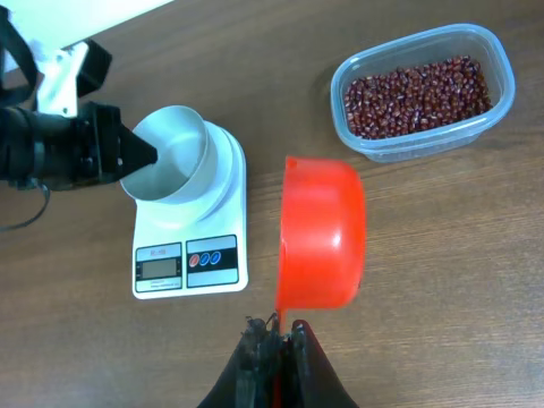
Query: Of the spot at (109,40) and the spot at (337,350), is the latter farther from the camera?
(A) Yes (B) No
Result: B
Query: how far away is the spot at (20,303) from the spot at (130,136)
(A) 196.0 centimetres (B) 35.9 centimetres (C) 63.2 centimetres (D) 111.3 centimetres
Result: B
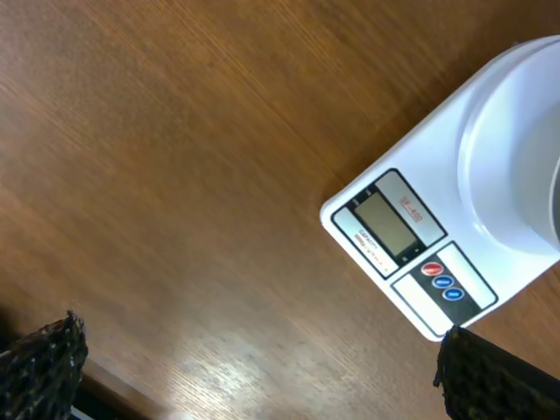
Query: Of the spot at (547,102) and the spot at (391,357), is the latter farther from the camera?
(A) Yes (B) No
Result: A
Query: how far away is the spot at (417,238) from the spot at (547,102)
(A) 5.2 centimetres (B) 25.2 centimetres (C) 11.5 centimetres
Result: C
